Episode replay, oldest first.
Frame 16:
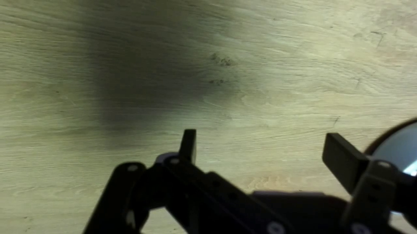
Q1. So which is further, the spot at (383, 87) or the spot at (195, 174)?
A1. spot at (383, 87)

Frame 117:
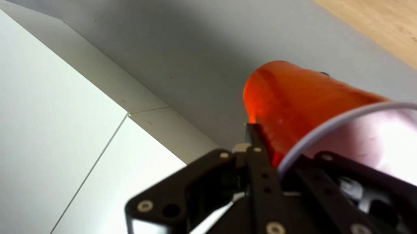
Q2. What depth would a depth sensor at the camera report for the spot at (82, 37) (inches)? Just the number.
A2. 42.1

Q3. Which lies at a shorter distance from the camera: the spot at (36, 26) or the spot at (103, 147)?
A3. spot at (103, 147)

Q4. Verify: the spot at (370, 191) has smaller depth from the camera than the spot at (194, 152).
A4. Yes

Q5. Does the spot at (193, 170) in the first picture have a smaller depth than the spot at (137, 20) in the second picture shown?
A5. Yes

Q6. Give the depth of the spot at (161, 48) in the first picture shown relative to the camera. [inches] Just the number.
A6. 7.8

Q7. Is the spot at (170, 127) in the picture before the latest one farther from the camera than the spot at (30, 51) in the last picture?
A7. No

